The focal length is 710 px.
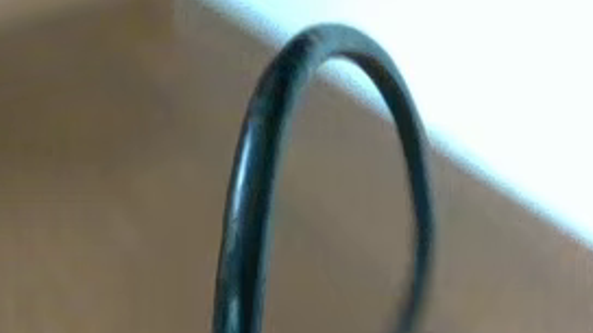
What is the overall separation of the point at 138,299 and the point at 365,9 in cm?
33.4

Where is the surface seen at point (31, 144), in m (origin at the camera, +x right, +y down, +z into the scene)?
(-0.224, -0.018, 0.584)

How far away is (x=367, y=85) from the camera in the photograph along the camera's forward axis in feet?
2.258

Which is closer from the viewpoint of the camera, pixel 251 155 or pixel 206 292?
pixel 251 155

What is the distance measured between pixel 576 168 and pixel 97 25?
0.515 metres

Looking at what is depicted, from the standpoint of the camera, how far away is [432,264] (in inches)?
19.43

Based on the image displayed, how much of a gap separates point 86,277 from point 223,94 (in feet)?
0.849

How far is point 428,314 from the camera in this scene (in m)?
0.455

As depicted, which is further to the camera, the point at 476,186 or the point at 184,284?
the point at 476,186

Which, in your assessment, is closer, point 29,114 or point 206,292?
point 206,292

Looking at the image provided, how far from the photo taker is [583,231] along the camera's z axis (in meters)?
0.527

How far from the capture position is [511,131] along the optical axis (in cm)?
55.4

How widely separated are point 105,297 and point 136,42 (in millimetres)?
371

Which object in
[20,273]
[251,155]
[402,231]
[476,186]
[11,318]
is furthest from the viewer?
[476,186]

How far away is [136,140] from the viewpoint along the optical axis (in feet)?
1.964

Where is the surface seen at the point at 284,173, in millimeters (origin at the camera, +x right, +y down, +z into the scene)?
(-11, 6, 571)

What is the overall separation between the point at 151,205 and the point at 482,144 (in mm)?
265

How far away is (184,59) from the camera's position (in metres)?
0.720

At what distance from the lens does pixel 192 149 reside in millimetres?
591

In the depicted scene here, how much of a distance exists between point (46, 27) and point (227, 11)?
0.201 metres

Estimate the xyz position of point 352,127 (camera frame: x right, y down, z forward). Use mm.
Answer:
(47, -33, 631)

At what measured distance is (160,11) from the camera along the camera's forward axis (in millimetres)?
811

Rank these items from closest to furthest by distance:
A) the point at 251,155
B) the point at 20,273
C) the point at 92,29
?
the point at 251,155
the point at 20,273
the point at 92,29
